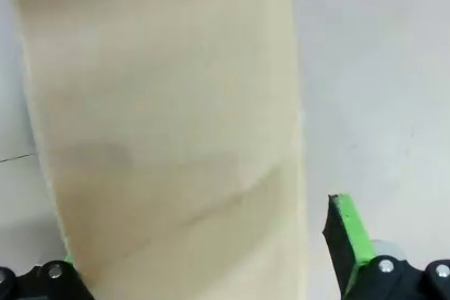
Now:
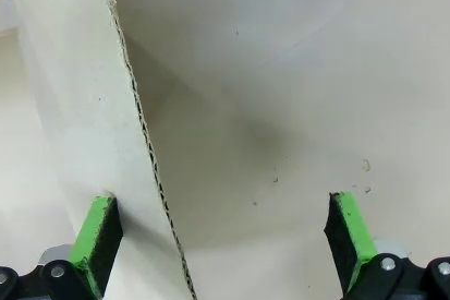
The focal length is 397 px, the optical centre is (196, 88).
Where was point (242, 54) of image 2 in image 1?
[355, 19]
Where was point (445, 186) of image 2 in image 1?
out of view
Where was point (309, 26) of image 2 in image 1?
[403, 1]
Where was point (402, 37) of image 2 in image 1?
out of view
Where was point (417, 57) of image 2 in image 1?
out of view
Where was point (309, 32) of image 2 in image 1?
[402, 6]
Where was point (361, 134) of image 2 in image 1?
[428, 98]
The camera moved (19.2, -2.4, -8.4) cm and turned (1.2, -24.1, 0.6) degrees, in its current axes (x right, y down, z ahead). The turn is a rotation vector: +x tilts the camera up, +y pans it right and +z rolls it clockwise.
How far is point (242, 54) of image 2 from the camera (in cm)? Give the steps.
Match in image 1: (355, 19)
Lens distortion: too large to triangulate
Estimated depth: about 29.6 cm
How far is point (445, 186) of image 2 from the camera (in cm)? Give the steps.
Match in image 1: out of view, so can't triangulate
Estimated depth: about 27.8 cm
